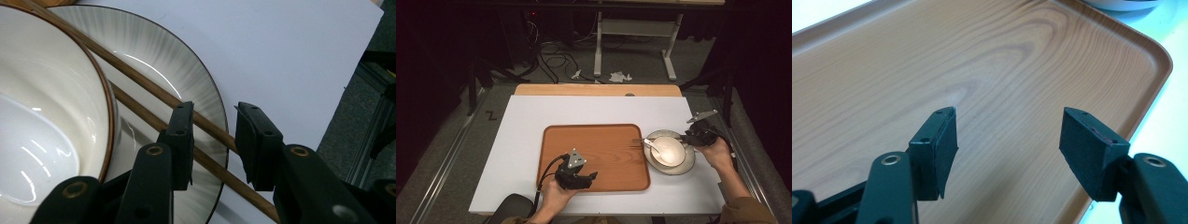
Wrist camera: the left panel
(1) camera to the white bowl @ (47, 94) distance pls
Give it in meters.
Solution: approx. 0.125 meters
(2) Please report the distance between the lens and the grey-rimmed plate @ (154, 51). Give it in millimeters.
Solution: approx. 149 millimeters
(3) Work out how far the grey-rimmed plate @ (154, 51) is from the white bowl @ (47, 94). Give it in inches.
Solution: approx. 2.9 inches
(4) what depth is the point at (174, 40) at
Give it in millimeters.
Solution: approx. 143 millimeters
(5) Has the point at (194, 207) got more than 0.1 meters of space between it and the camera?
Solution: yep
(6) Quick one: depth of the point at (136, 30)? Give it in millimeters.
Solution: approx. 145 millimeters
